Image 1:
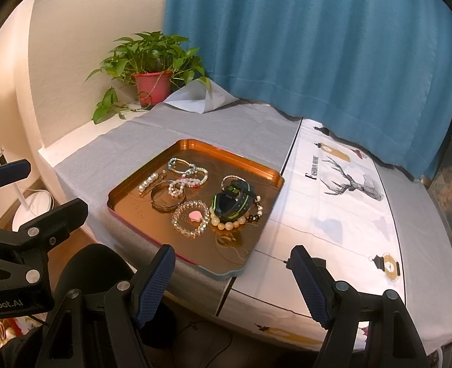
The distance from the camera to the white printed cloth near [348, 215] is 0.33 meters.
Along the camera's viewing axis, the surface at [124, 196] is 0.31 meters out.
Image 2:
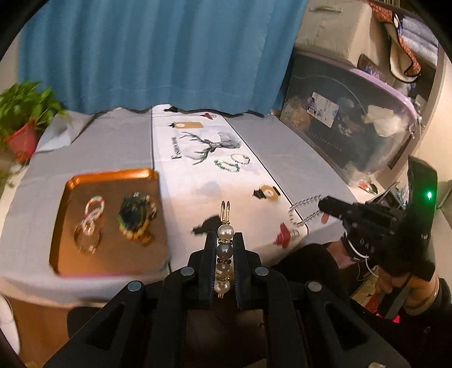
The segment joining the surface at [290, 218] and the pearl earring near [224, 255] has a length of 0.33 meters.
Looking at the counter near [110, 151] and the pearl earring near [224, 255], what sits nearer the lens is the pearl earring.
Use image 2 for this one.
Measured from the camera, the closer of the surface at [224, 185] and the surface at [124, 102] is the surface at [224, 185].
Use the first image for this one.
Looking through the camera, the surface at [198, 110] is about 0.64 meters away.
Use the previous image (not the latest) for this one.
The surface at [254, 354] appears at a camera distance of 0.47 meters.
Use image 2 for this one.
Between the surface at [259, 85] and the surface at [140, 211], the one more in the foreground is the surface at [140, 211].
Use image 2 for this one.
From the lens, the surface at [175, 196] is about 0.37 meters away.
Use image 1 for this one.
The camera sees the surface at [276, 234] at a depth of 0.28 meters.
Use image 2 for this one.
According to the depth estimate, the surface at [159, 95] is 0.64 meters from the camera.
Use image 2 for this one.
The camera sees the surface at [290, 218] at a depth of 0.40 meters.
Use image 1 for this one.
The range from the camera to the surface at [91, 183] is 0.32 meters.
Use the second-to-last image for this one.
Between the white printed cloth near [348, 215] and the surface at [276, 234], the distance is 0.18 meters.
